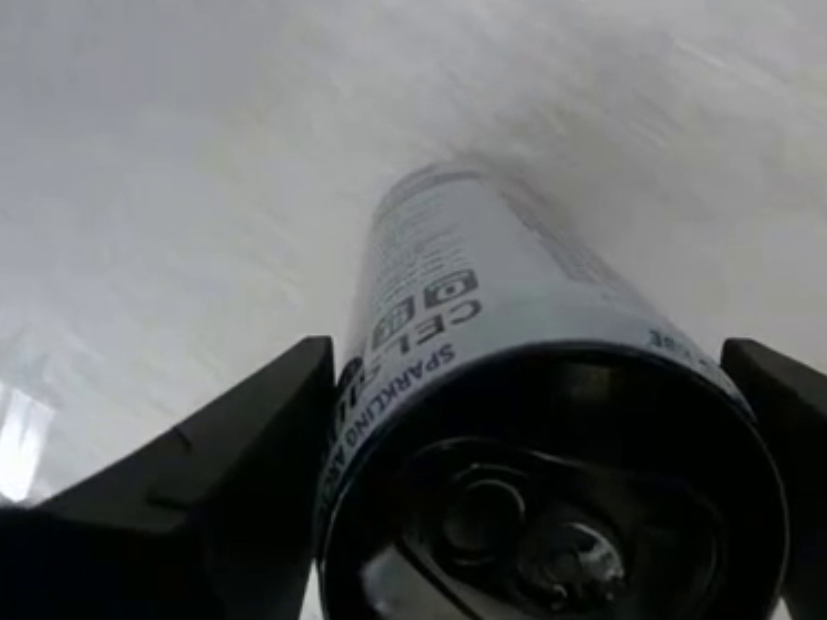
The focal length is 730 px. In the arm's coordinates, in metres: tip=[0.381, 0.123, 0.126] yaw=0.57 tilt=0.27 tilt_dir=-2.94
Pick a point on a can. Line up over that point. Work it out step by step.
Can: at (554, 518)
Going straight down, the gripper lands at: (542, 375)
Error right in the picture ≈ 0.006 m
Error up in the picture ≈ -0.005 m
Picture right, in the arm's axes = (cos(yaw), sin(yaw)) = (cos(0.57), sin(0.57)) = (0.842, 0.540)
Picture up, in the arm's axes = (-sin(yaw), cos(yaw)) = (-0.540, 0.842)
Move = error right * picture right + error up * picture up = 0.006 * (0.842, 0.540) + (-0.005) * (-0.540, 0.842) = (0.008, -0.001) m
Goal = tip + move = (0.381, 0.123) + (0.008, -0.001) = (0.389, 0.122) m
Distance to move = sqrt(0.008^2 + (-0.001)^2) = 0.008 m
Lined up before moving (within 0.02 m)? 0.008 < 0.02, so yes
